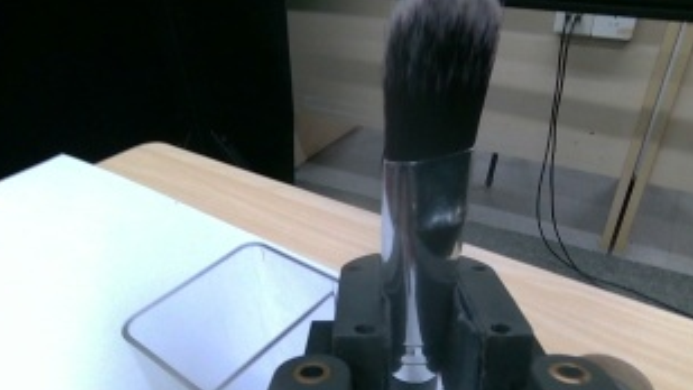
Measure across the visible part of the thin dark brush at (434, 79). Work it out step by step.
Actual span ~ 1.5 cm
Opposite edges: (384, 79), (487, 79)
Span in the image = 487 - 384 = 103 px
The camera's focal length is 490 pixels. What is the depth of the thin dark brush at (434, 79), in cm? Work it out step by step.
Distance = focal length * actual span / span in the image = 490 * 1.5 / 103 = 7.1 cm
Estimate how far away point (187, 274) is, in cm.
33.8
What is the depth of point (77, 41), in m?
1.073
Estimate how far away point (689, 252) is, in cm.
141.7
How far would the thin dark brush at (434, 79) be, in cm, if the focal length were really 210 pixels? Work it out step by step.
Distance = focal length * actual span / span in the image = 210 * 1.5 / 103 = 3.1 cm
